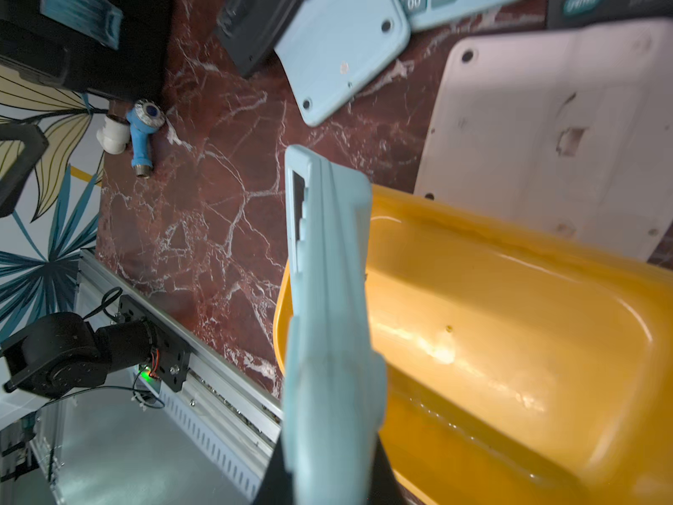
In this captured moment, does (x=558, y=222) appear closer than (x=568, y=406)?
Yes

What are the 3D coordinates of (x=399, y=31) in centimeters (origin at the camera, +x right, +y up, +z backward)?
(4.9, 16.0, -21.9)

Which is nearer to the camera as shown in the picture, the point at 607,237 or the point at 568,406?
the point at 607,237

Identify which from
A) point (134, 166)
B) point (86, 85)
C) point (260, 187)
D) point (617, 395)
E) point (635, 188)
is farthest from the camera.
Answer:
point (134, 166)

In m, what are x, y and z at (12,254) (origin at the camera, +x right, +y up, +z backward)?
(-0.602, -0.004, -0.518)

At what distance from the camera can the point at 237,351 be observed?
36.0 cm

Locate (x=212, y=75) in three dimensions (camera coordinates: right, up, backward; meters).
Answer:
(-0.165, 0.218, -0.370)

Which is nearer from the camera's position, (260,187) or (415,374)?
(415,374)

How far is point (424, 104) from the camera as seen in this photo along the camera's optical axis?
235 millimetres

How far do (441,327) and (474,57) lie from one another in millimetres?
186

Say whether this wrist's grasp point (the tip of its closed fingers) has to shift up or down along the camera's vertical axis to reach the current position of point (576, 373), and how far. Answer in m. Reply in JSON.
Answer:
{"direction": "down", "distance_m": 0.026}

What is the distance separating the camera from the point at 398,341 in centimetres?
25.1

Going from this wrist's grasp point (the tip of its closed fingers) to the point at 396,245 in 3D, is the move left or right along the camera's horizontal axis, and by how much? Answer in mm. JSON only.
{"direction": "right", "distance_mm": 52}

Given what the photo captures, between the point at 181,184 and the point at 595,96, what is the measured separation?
448 mm

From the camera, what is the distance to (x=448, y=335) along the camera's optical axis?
0.23 m

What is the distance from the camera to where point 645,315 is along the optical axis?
6.79 inches

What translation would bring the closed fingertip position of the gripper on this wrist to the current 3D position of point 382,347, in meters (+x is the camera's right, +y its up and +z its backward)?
(0.042, -0.031, -0.163)

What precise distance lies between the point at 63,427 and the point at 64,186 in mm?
528

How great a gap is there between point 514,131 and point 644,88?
2.22 inches

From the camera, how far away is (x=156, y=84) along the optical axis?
41.9 centimetres

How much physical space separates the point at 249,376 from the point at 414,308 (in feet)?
0.74

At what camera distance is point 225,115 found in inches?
14.12

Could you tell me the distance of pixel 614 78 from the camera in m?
0.15

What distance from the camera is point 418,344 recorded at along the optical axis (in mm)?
243

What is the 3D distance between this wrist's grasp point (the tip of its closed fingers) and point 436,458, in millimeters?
161

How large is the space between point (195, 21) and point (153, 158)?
196mm

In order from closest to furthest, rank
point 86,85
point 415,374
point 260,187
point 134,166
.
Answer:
point 415,374 < point 260,187 < point 86,85 < point 134,166
